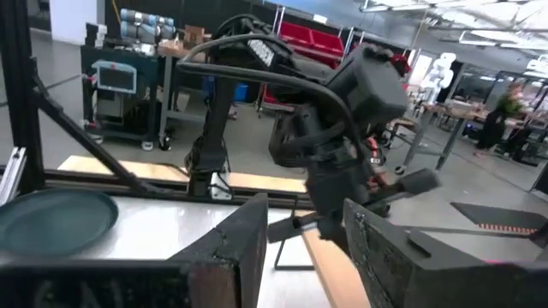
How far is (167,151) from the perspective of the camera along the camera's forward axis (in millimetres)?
2591

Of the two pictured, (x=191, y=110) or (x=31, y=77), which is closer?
(x=31, y=77)

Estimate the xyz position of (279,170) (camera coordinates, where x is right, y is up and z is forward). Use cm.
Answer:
(5.4, -15.0, 281.7)

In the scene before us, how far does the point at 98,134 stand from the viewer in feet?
7.995

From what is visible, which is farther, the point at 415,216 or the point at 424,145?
the point at 424,145

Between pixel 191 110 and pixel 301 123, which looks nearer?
pixel 301 123

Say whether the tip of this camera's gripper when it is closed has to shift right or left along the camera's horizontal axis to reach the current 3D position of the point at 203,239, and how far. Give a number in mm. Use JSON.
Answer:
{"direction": "left", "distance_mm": 28}

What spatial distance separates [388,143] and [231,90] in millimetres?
3773

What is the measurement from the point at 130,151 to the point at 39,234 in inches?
84.01

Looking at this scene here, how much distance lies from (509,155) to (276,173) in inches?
180.16

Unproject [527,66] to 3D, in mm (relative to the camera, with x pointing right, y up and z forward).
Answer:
(4037, 1426, 4386)

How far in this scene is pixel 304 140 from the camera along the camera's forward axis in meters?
0.281

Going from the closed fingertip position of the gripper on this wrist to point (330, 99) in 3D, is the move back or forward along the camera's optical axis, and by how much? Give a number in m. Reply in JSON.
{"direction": "forward", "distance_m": 0.155}

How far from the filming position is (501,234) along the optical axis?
261.5cm

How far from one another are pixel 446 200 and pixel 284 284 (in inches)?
122.95

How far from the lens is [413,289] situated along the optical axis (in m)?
0.060

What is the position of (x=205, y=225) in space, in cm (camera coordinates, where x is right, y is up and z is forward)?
(-15.2, -15.5, 61.8)

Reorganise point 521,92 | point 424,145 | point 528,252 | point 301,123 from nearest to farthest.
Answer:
point 301,123 < point 528,252 < point 424,145 < point 521,92

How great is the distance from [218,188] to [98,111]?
2.219 m

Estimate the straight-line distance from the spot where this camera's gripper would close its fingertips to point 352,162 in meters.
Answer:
0.161

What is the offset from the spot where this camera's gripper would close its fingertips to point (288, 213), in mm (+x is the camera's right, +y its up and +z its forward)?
(26, -134, 626)

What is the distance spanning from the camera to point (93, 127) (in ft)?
7.918

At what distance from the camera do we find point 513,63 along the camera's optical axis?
441.5cm

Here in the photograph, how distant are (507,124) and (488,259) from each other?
352.3 centimetres

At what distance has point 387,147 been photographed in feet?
12.764

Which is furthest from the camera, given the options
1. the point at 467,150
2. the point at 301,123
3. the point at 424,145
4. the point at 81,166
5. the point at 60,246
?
the point at 467,150

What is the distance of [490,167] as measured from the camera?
452.1 cm
